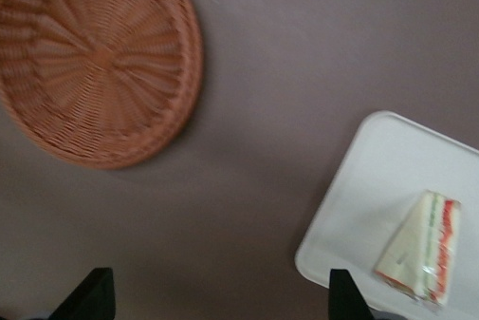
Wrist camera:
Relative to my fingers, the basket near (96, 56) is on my left.
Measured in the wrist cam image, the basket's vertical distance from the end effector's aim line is 130 mm up.
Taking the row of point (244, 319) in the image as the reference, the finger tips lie above it.
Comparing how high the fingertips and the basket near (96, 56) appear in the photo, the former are lower.
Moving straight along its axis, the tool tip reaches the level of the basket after 369 mm.
